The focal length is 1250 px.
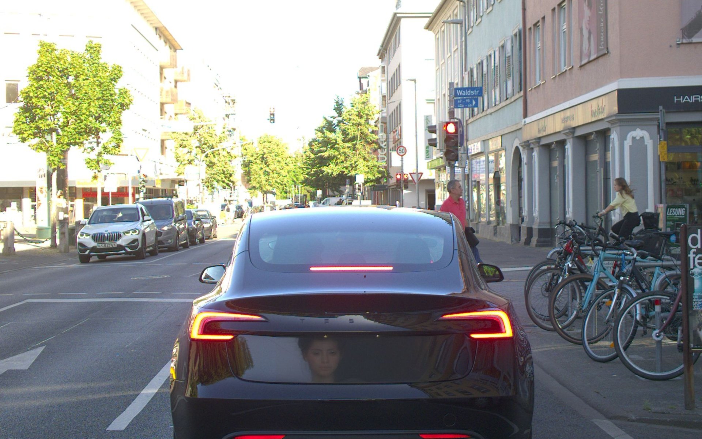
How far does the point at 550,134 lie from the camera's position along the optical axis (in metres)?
36.7

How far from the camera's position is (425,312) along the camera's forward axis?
18.7ft

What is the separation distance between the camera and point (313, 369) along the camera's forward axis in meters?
5.76

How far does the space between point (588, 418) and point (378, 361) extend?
3.50 metres

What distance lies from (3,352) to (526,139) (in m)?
30.9

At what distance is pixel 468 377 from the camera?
565 cm

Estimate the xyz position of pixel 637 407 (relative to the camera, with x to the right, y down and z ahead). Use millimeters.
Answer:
(2084, 1377, 9032)

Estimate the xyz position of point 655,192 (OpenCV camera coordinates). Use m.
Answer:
(6.62, -0.49, 27.02)

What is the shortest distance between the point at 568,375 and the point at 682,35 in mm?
17926

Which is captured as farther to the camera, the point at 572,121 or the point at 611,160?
the point at 572,121

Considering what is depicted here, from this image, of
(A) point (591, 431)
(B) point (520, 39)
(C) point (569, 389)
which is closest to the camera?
(A) point (591, 431)

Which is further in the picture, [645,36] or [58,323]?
[645,36]

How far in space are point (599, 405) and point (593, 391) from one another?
1.88 feet

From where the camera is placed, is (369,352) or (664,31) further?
(664,31)

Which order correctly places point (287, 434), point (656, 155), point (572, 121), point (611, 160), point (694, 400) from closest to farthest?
1. point (287, 434)
2. point (694, 400)
3. point (656, 155)
4. point (611, 160)
5. point (572, 121)

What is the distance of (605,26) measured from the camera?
29577mm

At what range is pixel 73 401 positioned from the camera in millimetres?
9480

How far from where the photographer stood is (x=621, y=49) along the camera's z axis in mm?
28140

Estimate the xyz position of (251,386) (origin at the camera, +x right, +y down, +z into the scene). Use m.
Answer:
(-0.45, 0.78, 5.75)

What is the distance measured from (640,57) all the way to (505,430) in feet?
73.8

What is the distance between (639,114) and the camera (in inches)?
1066

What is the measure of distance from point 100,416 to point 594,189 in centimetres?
2488

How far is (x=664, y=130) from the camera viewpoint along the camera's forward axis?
26983mm
